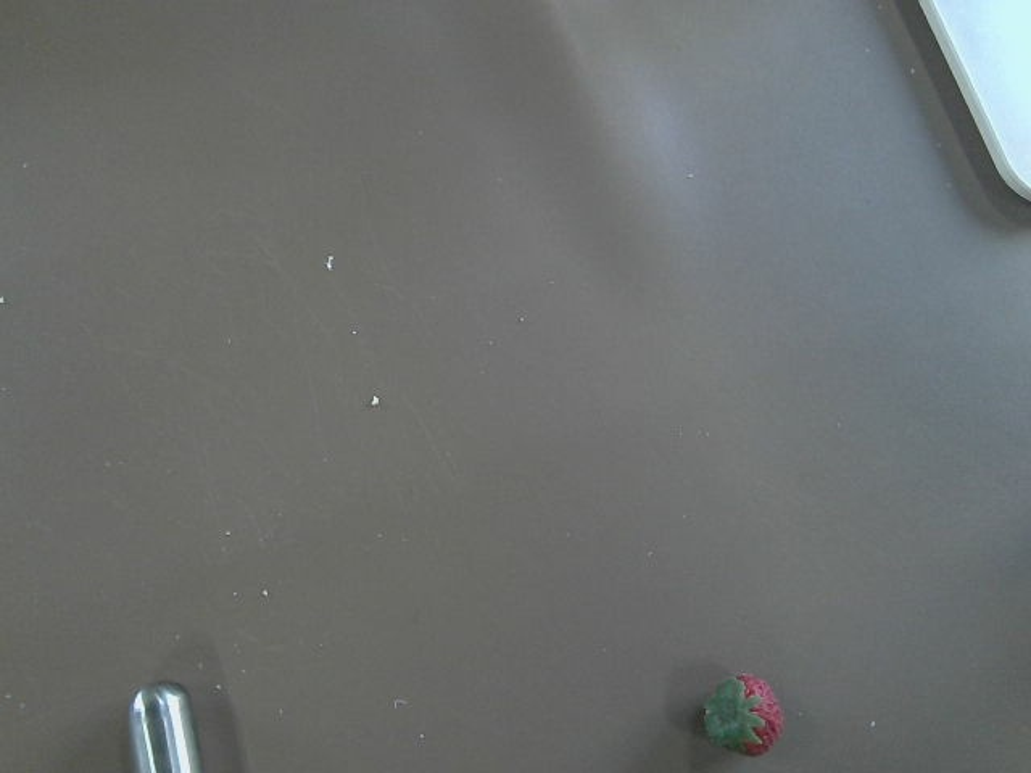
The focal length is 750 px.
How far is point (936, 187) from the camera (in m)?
0.411
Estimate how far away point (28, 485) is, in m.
0.324
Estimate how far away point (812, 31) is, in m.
0.424
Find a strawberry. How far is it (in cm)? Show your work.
Position in the image: (743, 709)
Endpoints: (704, 714), (782, 714)
Size in pixels = 782 - 704 = 78 px
True size: about 3.2 cm
Distance from the camera = focal length * true size / size in pixels = 750 * 3.2 / 78 = 30.8 cm
